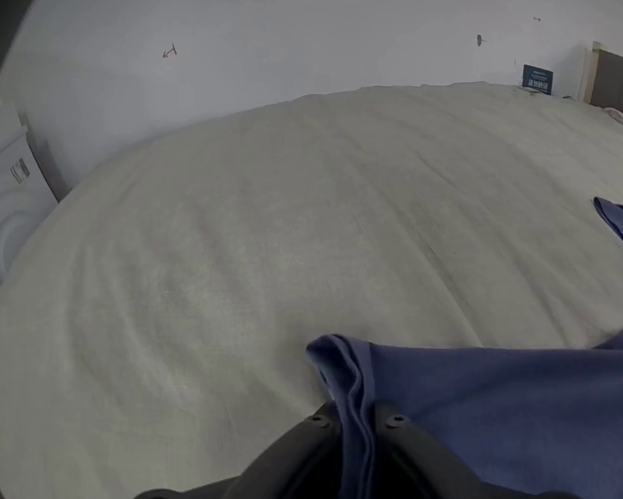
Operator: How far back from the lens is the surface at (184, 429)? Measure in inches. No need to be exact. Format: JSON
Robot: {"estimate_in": 4}
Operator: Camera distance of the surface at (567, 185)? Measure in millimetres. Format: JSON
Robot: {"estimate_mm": 198}
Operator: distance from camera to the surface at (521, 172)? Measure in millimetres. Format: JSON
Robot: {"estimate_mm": 223}
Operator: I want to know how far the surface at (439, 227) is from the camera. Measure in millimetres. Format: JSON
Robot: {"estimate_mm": 176}
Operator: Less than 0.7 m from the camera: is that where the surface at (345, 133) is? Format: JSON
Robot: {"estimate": true}
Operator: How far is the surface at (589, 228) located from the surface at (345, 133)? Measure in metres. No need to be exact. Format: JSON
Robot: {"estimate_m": 0.31}
